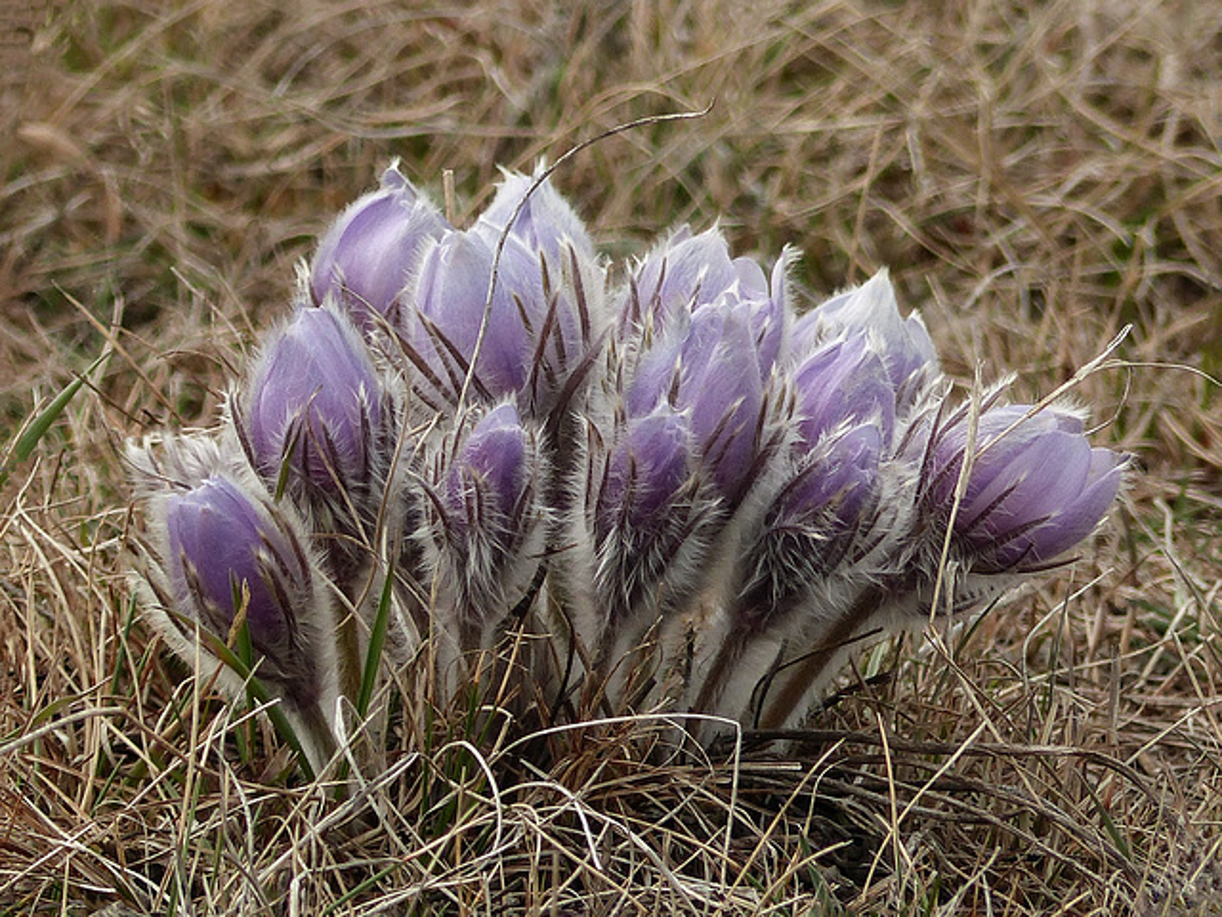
Prompt: Can you tell me whether the flower bud with fuzzy hairs at (249, 581) or the clump of plants is the bigger object?
Response: the clump of plants

Prompt: Let me check the distance from the purple flower with hairy stem at (823, 478) to the prairie crocus at (484, 520).
Response: approximately 2.6in

Prompt: Planning a pinch grasp on the prairie crocus at (484, 520): how wide is it?
Response: approximately 0.9in

Prompt: teleop here, will the flower bud with fuzzy hairs at (249, 581) fit between the pads at 0.6in open? Return a boolean.
Response: false

